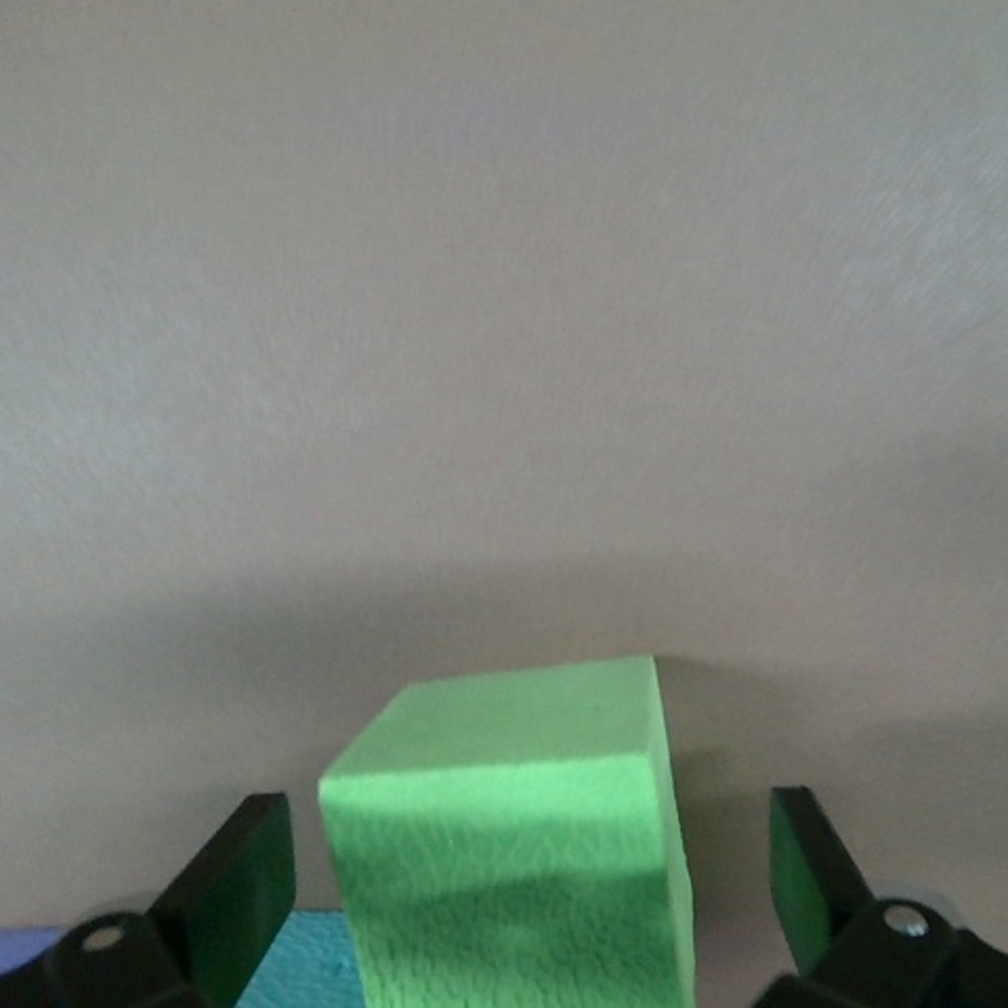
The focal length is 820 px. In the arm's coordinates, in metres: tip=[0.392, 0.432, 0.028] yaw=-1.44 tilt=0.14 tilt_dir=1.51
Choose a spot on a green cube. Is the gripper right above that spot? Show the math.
Green cube: pixel (509, 841)
Spot straight below the gripper: (533, 803)
Gap right in the picture ≈ 0.003 m
Gap up in the picture ≈ 0.011 m (measured in the arm's xy plane; from this camera angle, the point appears below the landing spot)
Picture right, in the arm's axes = (cos(yaw), sin(yaw)) = (cos(-1.44), sin(-1.44)) = (0.130, -0.991)
Picture up, in the arm's axes = (-sin(yaw), cos(yaw)) = (0.991, 0.130)
Move = gap right × picture right + gap up × picture up = 0.003 × (0.130, -0.991) + 0.011 × (0.991, 0.130) = (0.011, -0.002) m
Target = tip + move = (0.392, 0.432) + (0.011, -0.002) = (0.403, 0.430) m
Length of the move = √(0.011² + (-0.002)²) = 0.011 m
Lined up (within 0.02 m)? 0.011 < 0.02, so yes
